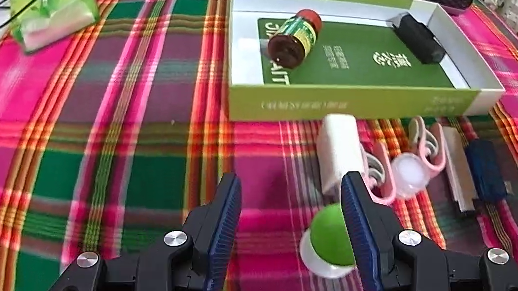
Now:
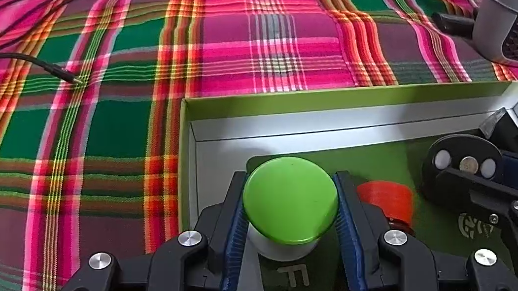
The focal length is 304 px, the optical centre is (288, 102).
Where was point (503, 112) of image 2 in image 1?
[406, 13]
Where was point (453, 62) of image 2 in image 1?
hidden
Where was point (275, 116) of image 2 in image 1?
out of view
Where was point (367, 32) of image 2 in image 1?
out of view
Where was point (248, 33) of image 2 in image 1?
out of view
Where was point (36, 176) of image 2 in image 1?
[135, 25]
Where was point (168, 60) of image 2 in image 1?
out of view
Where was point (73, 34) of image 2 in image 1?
out of view
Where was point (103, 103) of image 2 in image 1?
out of view
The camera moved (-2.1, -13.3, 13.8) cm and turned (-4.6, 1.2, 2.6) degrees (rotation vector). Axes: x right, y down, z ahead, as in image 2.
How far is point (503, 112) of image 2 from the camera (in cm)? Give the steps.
Same point in image 1: (406, 13)
Lens distortion: too large to triangulate
Estimated depth ≈ 16.2 cm
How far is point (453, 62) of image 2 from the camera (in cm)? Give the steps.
Same point in image 1: hidden, so can't triangulate
Estimated depth ≈ 22.4 cm
